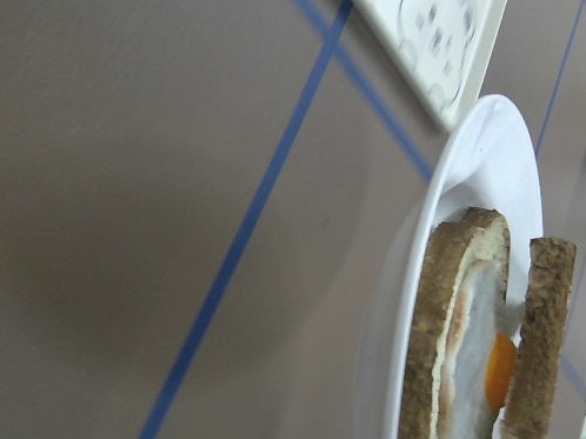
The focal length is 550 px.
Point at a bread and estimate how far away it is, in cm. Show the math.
Pixel: (548, 368)
Opposite edges: (517, 360), (558, 366)
Span in pixels = √((558 − 517)² + (366 − 360)²) = 41 px
Actual span ≈ 1.7 cm
Distance from the camera = focal length × actual span ÷ span in pixels = 550 × 1.7 ÷ 41 = 22.8 cm
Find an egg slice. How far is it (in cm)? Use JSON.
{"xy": [460, 368], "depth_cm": 22.4}
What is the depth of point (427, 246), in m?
0.214
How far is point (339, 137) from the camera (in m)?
0.360
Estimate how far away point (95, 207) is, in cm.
22.5
